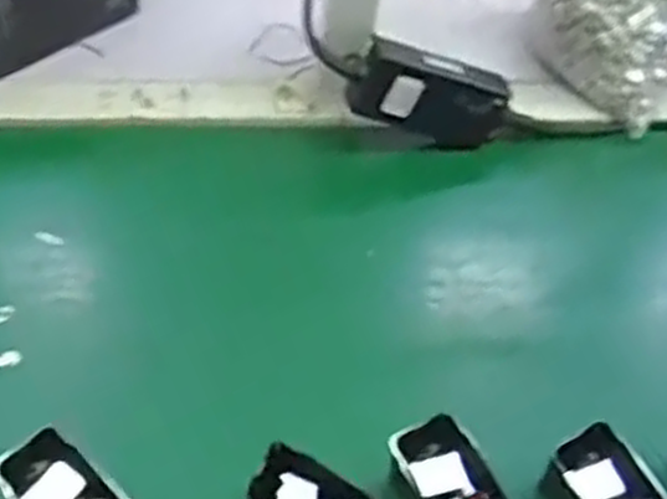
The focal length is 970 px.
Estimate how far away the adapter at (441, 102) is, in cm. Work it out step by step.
Edge pixels: (356, 76), (504, 125)
Actual size ≈ 11.4 cm
Size in the image = √((504 − 356)² + (125 − 76)²) = 156 px
Depth = focal length × actual size ÷ size in the image = 970 × 11.4 ÷ 156 = 70.9 cm
